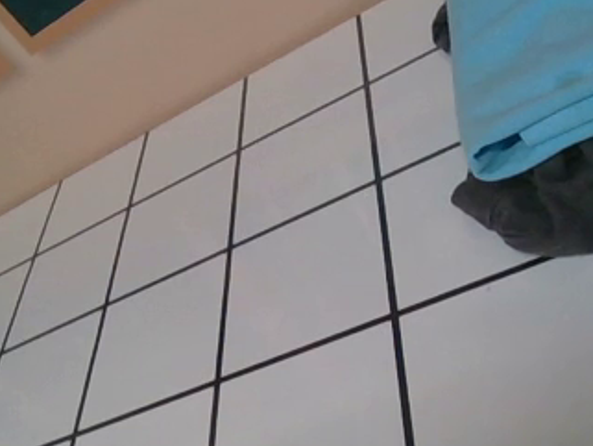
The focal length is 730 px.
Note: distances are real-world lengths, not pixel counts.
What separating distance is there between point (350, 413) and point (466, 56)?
0.576 feet

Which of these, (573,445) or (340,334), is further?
(340,334)

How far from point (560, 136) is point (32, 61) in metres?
0.445

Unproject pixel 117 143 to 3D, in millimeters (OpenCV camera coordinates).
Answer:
(-154, -67, 638)

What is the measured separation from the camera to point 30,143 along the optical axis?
2.094ft

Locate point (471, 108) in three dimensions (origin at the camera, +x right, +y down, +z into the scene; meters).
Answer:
(0.075, -0.048, 0.321)

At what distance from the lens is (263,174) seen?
1.580 feet

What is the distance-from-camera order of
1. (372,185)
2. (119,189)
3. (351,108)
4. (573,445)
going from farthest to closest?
(119,189) > (351,108) > (372,185) > (573,445)

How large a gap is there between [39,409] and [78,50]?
28.9cm

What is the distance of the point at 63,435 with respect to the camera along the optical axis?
1.338ft

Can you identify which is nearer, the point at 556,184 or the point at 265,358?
the point at 556,184

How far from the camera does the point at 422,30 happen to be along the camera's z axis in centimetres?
49.5

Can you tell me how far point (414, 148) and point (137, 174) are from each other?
0.257 m

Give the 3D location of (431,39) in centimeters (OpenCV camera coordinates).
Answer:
(8.6, -11.6, 48.2)

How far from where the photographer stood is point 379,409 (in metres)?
0.302

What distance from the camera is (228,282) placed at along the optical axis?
423mm

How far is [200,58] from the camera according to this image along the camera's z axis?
58.8cm

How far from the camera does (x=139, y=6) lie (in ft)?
1.848

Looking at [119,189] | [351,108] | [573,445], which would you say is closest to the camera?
[573,445]

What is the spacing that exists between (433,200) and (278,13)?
0.829 ft

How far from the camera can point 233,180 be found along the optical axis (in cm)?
49.7

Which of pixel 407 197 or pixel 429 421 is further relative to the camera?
pixel 407 197

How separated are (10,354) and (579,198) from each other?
39.2cm
